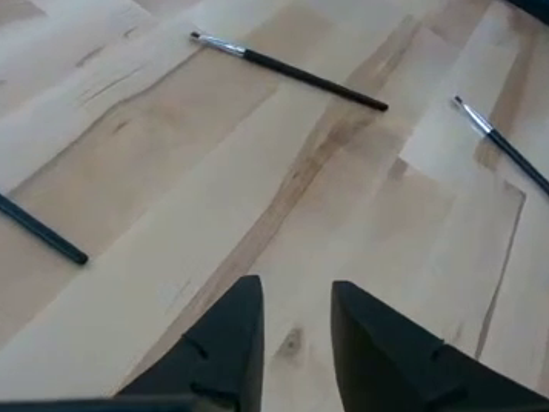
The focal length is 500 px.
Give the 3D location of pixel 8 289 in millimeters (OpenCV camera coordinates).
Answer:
(-106, 33, 192)

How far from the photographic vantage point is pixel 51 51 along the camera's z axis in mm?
270

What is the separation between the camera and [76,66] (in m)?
0.269

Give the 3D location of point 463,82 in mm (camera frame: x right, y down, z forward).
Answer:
(148, -97, 395)

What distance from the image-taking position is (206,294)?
0.220 metres

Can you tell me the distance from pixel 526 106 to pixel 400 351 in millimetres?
393

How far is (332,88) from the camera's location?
0.333 m

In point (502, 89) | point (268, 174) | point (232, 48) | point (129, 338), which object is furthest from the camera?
point (502, 89)

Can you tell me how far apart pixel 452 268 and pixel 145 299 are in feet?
0.551

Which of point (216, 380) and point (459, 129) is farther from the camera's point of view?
point (459, 129)

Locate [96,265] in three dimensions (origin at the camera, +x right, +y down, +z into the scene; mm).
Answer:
(-77, 25, 210)

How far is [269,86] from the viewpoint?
317mm

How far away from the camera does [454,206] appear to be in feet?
1.008

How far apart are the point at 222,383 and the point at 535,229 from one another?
1.015ft

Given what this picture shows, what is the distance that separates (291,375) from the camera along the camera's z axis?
21.1 cm

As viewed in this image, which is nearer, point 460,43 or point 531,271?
point 531,271

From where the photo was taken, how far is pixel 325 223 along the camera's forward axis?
0.266 m

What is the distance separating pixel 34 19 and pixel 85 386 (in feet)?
0.697

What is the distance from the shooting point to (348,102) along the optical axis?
33.5 centimetres

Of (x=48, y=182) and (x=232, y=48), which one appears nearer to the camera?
(x=48, y=182)

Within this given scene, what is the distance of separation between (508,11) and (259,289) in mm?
511

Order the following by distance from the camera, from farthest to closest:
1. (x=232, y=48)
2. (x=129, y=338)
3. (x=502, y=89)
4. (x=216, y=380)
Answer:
(x=502, y=89) > (x=232, y=48) > (x=129, y=338) > (x=216, y=380)

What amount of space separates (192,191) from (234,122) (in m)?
0.060
